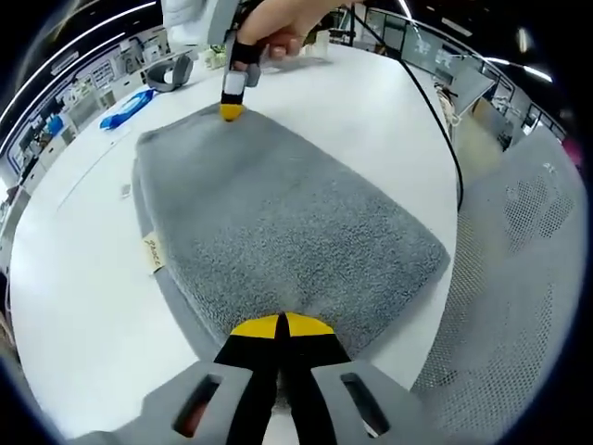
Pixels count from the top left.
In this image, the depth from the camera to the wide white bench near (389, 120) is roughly 10.7 inches.
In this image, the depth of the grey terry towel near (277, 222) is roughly 5.8 inches.
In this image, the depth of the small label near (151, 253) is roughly 5.6 inches.
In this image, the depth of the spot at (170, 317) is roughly 4.6 inches.
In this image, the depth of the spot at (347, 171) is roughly 7.1 inches.
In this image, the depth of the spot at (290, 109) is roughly 10.6 inches.
